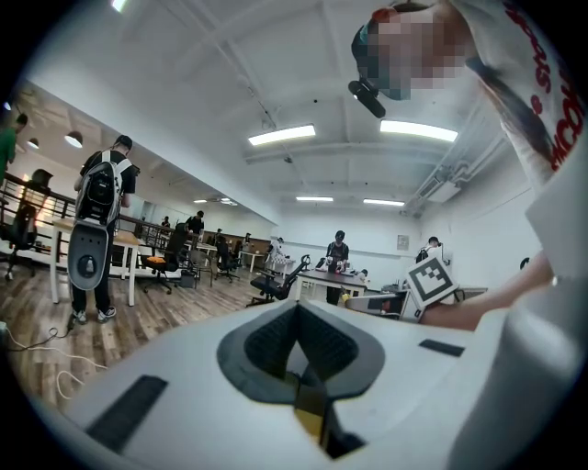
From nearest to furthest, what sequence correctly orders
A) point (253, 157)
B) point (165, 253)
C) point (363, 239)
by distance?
point (165, 253)
point (253, 157)
point (363, 239)

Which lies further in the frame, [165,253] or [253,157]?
[253,157]

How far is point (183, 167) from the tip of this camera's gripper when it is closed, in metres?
3.193

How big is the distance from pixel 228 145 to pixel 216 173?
0.847 meters

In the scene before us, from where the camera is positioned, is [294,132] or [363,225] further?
[363,225]

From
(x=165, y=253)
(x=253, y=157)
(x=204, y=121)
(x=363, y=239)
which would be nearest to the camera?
(x=165, y=253)

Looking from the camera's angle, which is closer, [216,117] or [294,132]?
[294,132]

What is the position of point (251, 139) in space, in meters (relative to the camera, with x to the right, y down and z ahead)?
(-0.760, -1.659, 2.098)

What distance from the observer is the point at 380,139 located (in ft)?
7.553

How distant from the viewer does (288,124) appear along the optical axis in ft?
8.174

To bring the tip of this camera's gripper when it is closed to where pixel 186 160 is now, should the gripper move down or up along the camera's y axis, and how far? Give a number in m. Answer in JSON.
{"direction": "up", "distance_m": 1.504}

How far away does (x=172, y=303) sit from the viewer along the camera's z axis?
4.503ft

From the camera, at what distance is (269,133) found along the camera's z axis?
192.4cm

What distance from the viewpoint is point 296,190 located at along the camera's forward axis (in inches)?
185.80

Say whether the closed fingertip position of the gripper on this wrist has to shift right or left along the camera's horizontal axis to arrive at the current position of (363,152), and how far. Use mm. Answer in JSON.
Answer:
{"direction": "right", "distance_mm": 1446}

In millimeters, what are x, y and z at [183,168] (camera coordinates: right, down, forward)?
(-2122, -1261, 2077)

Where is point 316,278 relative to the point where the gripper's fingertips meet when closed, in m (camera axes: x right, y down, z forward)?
(0.242, 0.454, 1.423)

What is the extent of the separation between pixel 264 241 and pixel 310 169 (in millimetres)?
3252

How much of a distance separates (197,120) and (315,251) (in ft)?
17.130

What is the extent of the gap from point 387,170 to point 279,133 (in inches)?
111.34

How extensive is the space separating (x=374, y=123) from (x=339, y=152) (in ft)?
3.082

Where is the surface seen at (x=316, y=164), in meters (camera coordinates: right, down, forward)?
(0.591, -1.890, 3.497)

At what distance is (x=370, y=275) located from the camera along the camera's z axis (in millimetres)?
4475

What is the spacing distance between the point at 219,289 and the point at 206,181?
7.529 feet

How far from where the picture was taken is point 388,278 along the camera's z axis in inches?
168.44

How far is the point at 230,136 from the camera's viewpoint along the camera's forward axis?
2.892m

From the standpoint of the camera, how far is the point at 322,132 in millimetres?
2553
